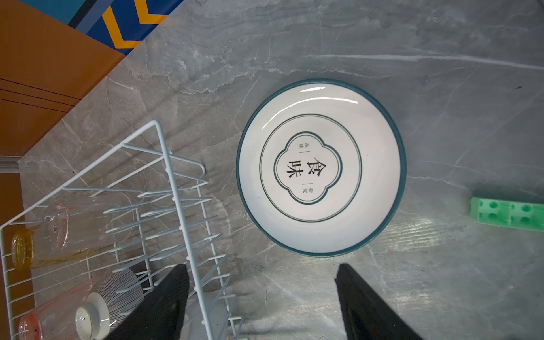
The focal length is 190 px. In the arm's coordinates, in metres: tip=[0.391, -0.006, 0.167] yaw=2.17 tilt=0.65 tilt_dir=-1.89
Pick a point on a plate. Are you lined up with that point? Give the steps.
Plate: pixel (322, 156)
Where the gripper would land if lowered straight down: (312, 215)
Error right in the picture ≈ 0.011 m
Error up in the picture ≈ 0.063 m
Picture right, in the arm's axes = (cos(yaw), sin(yaw)) = (cos(2.17), sin(2.17)) = (-0.564, 0.826)
Picture up, in the arm's axes = (-sin(yaw), cos(yaw)) = (-0.826, -0.564)
Move = error right · picture right + error up · picture up = 0.011 · (-0.564, 0.826) + 0.063 · (-0.826, -0.564) = (-0.058, -0.026) m
Goal = tip + move = (0.391, -0.006) + (-0.058, -0.026) = (0.333, -0.032) m
Length of the move = √((-0.058)² + (-0.026)²) = 0.064 m
Lined up (within 0.02 m)? 0.064 ≥ 0.02, so no
